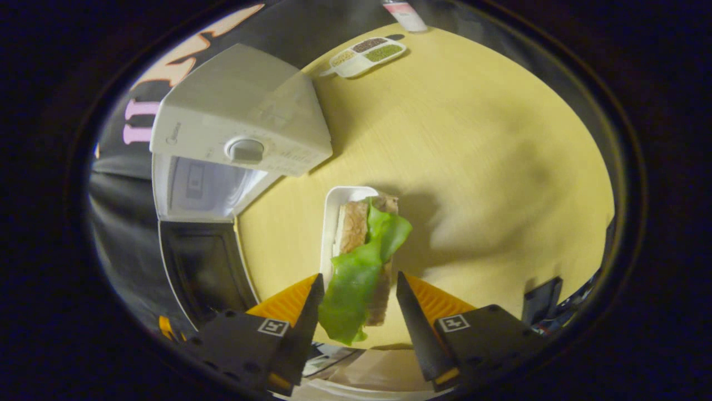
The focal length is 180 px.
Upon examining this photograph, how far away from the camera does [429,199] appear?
19.0 cm

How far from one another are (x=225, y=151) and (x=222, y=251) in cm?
39.2

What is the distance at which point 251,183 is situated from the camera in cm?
32.7

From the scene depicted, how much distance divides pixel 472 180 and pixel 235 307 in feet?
2.065

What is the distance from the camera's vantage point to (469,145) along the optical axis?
16.4 centimetres

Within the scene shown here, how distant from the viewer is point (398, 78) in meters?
0.211

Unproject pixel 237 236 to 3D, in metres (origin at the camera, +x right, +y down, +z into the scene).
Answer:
(-0.361, 0.107, 0.447)

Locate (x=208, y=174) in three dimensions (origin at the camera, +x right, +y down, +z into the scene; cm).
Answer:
(-45.9, -11.0, 39.8)

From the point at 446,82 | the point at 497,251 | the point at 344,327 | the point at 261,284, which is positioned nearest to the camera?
the point at 344,327

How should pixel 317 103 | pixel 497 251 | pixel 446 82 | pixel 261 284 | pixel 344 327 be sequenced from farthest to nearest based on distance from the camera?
pixel 261 284 → pixel 317 103 → pixel 446 82 → pixel 497 251 → pixel 344 327

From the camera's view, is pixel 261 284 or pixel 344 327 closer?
pixel 344 327

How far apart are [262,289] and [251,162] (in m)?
0.411

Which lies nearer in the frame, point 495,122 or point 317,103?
point 495,122

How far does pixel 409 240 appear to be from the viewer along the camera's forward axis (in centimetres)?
19.9

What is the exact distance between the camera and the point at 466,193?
0.546 feet

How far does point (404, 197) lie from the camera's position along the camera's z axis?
0.206 metres

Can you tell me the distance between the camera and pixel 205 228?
0.354 m

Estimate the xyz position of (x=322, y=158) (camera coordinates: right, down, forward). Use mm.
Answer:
(-48, -76, 245)

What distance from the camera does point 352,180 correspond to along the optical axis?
24.7 centimetres

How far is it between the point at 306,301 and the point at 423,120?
24.7 centimetres

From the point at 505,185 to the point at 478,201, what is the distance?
0.041m

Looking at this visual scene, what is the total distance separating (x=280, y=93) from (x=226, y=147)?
0.113 metres

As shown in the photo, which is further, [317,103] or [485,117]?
[317,103]
